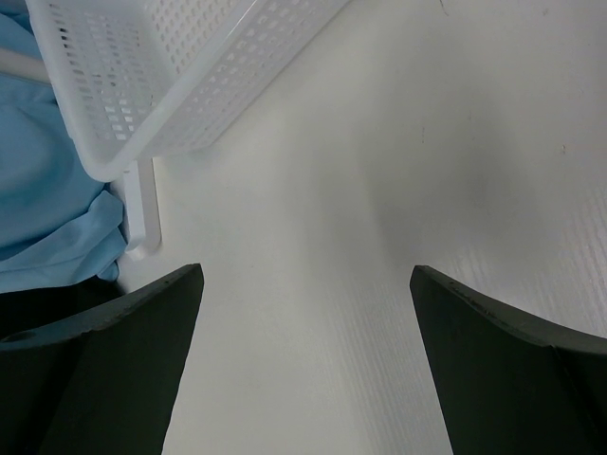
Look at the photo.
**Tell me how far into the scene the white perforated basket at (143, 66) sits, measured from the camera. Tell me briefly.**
About 375 millimetres from the camera.

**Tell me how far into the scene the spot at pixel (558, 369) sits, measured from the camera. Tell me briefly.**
About 63 millimetres from the camera.

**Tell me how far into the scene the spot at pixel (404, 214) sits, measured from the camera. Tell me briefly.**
About 259 millimetres from the camera.

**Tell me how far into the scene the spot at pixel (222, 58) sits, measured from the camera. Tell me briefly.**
About 223 millimetres from the camera.

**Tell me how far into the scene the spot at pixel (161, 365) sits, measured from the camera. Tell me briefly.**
About 109 millimetres from the camera.

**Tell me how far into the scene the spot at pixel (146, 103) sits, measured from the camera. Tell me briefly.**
About 350 millimetres from the camera.

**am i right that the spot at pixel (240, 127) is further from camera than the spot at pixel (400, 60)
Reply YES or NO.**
YES

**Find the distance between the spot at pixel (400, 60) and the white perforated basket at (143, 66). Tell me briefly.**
It's about 258 millimetres.

